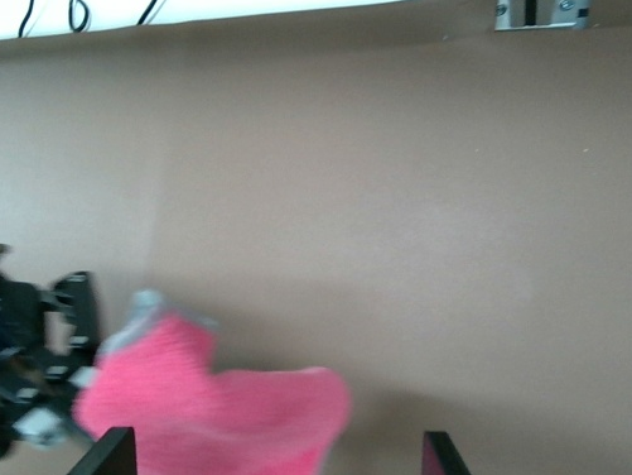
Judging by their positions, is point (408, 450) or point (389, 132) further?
point (389, 132)

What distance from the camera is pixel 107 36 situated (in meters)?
0.726

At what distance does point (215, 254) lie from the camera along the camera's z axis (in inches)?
23.27

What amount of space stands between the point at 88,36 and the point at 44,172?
8.46 inches

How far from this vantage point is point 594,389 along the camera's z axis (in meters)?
0.415

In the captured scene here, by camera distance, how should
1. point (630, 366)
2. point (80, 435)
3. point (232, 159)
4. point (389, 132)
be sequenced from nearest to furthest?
point (80, 435)
point (630, 366)
point (389, 132)
point (232, 159)

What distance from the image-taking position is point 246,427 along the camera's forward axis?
28.0 cm

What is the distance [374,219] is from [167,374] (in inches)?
11.96

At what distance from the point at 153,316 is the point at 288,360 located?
0.887 feet

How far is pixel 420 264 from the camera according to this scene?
49.2cm

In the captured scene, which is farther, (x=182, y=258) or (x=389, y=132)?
(x=182, y=258)

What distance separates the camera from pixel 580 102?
1.504 ft

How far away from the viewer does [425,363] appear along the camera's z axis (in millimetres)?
474

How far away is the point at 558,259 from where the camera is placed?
444 mm

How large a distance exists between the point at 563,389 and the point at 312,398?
0.245 metres

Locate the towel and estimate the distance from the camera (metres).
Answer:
(211, 418), 0.270 metres

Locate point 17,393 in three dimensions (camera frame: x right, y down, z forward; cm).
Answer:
(-18.5, 9.6, 29.4)

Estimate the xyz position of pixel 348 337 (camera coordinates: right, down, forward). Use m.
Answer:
(0.034, 0.105, 0.509)
